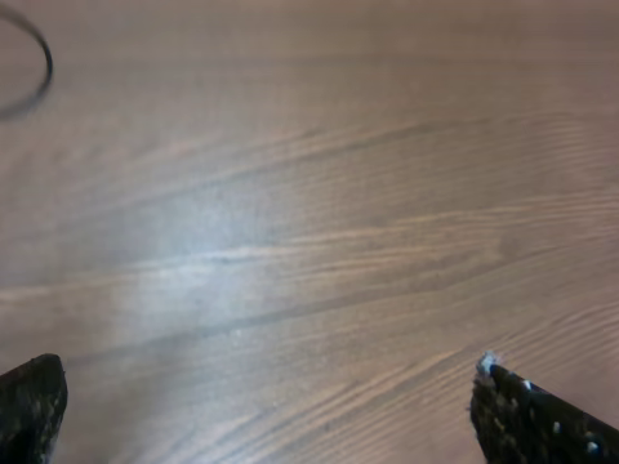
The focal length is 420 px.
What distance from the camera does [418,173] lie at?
536 mm

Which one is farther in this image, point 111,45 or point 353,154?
point 353,154

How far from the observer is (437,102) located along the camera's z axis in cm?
56.8

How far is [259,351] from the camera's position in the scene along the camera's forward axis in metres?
0.420

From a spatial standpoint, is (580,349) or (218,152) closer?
(218,152)

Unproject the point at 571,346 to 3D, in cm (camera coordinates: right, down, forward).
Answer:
(35.0, 15.3, 58.7)

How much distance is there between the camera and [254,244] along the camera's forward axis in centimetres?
43.7

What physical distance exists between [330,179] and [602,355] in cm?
45.9

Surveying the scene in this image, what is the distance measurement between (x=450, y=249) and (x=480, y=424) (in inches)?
18.13

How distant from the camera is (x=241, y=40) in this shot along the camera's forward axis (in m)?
0.471

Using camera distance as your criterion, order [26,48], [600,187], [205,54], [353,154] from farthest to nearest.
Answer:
[600,187]
[353,154]
[205,54]
[26,48]

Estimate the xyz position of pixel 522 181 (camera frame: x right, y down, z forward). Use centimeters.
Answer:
(29.4, -7.1, 60.3)

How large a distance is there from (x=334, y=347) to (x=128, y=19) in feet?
1.346

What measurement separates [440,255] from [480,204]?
99 millimetres

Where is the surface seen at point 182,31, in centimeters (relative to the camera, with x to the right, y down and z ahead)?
(-13.9, -21.9, 44.5)

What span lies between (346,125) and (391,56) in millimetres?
127

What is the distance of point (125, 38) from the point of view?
42.0 cm

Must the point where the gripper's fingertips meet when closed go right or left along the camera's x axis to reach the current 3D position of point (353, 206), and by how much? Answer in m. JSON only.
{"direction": "right", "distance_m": 0.059}

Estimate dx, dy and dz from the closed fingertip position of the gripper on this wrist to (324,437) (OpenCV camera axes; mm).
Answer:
(24, 178, 337)

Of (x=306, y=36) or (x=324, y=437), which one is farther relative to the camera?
(x=306, y=36)

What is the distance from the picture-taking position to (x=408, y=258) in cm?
50.8

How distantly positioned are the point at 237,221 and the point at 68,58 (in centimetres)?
23.2

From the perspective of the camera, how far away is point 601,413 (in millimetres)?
587

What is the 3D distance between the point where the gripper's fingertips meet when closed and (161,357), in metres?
0.328

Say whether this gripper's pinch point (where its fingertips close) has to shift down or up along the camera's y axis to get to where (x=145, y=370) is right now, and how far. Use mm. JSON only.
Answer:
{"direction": "down", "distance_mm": 95}

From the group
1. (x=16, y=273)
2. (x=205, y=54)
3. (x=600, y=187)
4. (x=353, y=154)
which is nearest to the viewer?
(x=16, y=273)

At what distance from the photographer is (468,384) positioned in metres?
0.512
